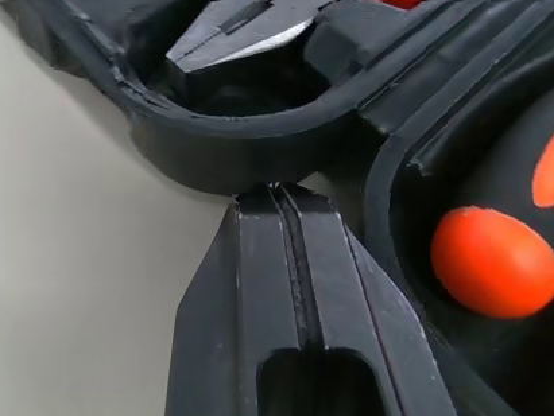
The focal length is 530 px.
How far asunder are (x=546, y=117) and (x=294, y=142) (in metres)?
0.046

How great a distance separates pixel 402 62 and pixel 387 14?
1.3cm

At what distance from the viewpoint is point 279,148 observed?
8.6cm

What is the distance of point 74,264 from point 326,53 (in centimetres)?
6.1

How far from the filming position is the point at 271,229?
0.072 m

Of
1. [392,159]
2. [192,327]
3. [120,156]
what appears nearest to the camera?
[192,327]

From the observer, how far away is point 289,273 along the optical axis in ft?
0.214

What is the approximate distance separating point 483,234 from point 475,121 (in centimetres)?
1.9

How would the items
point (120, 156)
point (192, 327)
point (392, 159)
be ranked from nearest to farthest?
point (192, 327)
point (392, 159)
point (120, 156)

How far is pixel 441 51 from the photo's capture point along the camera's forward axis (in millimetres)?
93

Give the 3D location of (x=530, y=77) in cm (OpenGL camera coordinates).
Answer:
(4.6, 2.4, -9.9)

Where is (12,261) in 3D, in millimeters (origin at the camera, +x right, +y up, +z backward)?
(-49, -10, -96)

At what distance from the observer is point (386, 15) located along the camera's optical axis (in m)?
0.098

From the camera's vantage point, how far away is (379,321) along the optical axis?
0.063 meters

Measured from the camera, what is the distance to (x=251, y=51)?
9.4 cm

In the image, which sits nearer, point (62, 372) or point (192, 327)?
point (192, 327)

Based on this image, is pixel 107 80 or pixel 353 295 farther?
pixel 107 80

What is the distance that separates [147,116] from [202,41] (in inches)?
0.84

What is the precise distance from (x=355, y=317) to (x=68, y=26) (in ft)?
0.228

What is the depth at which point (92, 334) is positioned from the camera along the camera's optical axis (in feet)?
0.300

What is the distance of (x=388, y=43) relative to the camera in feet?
0.306

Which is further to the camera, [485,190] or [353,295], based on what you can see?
[485,190]

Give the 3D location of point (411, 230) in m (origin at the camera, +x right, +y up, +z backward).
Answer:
(0.022, -0.004, -0.091)
